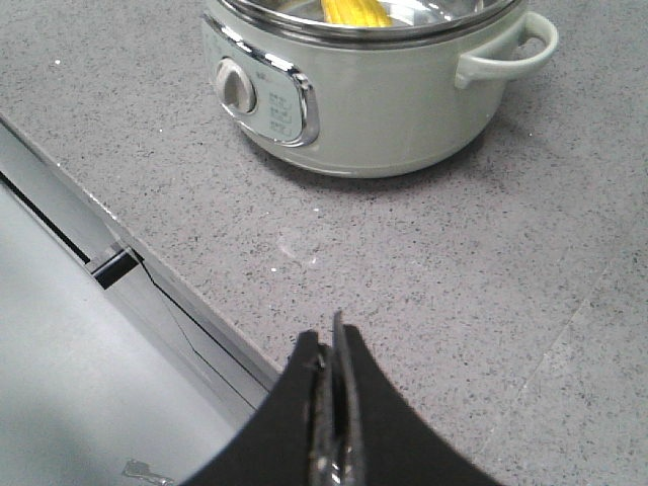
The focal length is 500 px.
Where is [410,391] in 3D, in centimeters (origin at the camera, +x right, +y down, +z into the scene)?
(5.6, 9.9, 31.1)

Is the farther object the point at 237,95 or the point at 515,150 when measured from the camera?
the point at 515,150

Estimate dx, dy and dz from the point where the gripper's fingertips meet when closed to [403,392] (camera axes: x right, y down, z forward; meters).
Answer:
(0.048, 0.068, 0.194)

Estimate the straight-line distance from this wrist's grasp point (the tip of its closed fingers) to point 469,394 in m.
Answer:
0.223

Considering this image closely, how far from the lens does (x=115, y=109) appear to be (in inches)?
18.34

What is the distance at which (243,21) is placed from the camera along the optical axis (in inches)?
12.53

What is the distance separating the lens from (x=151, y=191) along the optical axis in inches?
16.03

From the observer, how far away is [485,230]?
1.248 ft

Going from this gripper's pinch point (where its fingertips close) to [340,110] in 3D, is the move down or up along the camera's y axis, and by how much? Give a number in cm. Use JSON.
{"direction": "up", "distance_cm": 11.1}

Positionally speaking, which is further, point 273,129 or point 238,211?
point 238,211

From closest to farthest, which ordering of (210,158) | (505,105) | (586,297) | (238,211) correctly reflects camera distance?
(586,297) < (238,211) < (210,158) < (505,105)

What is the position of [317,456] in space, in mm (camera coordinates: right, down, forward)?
(0, 33, 73)

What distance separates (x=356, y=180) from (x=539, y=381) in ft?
0.649

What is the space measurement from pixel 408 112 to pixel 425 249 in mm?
102

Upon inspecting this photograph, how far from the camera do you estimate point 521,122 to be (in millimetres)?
450

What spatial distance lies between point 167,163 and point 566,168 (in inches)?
13.15

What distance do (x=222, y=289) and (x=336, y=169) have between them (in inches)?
4.78

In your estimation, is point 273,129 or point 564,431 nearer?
point 564,431

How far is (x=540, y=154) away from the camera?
0.426 m

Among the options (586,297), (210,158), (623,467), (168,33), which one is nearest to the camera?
(623,467)

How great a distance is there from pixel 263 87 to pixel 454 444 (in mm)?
252

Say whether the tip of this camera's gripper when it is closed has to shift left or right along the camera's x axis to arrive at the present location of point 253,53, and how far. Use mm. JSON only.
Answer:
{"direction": "left", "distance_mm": 46}

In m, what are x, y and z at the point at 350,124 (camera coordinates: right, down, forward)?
(0.020, -0.072, 0.336)

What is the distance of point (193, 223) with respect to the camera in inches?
15.28

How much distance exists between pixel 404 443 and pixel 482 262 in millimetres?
313

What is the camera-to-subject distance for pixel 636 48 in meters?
0.512

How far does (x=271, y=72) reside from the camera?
32.1 centimetres
